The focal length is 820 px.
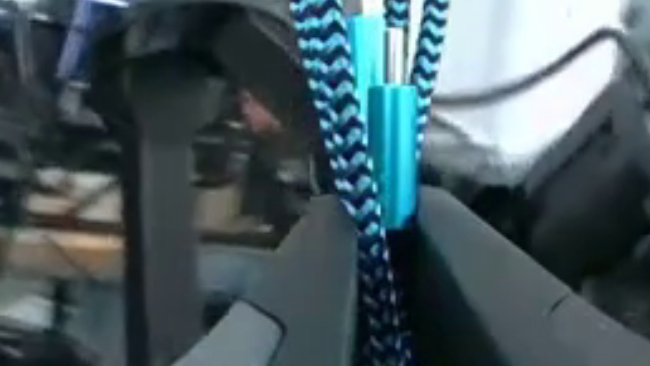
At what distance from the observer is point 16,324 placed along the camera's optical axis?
2421 millimetres

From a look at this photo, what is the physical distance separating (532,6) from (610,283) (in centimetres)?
437.0

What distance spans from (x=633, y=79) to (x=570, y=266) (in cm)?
7.4

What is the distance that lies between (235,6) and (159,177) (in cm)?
12.1

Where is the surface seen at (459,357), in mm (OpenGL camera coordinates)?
(13, -17, -85)

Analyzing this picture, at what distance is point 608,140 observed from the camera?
0.301 m

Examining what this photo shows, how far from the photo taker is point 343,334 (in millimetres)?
69

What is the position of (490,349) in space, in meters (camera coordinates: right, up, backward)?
(0.015, -0.015, -0.075)

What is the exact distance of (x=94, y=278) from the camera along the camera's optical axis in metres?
1.717

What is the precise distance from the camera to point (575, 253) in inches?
11.76

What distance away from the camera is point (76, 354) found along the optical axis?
2.368m

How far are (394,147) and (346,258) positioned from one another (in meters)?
0.019

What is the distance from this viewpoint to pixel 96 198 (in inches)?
78.91

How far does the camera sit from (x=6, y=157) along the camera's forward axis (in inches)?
66.79

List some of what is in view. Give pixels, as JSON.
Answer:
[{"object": "teal cable", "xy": [366, 8]}]
